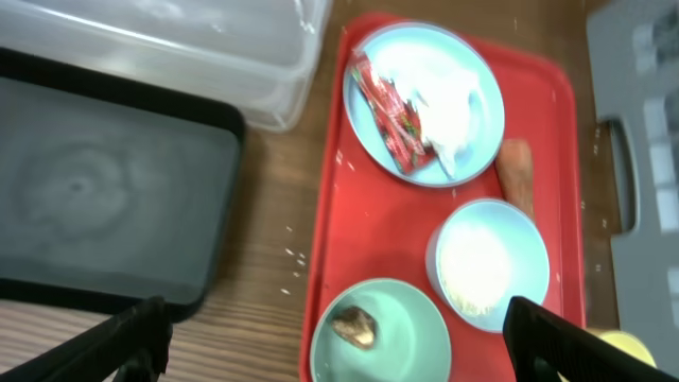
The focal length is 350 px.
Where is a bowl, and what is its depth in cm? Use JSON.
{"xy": [408, 357], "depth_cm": 32.1}
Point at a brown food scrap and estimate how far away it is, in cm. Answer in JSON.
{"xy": [354, 325], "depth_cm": 28.8}
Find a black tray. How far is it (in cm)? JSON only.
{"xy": [121, 148], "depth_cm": 30.9}
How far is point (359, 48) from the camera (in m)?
0.358
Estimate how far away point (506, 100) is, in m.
0.414
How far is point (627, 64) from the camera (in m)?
0.416
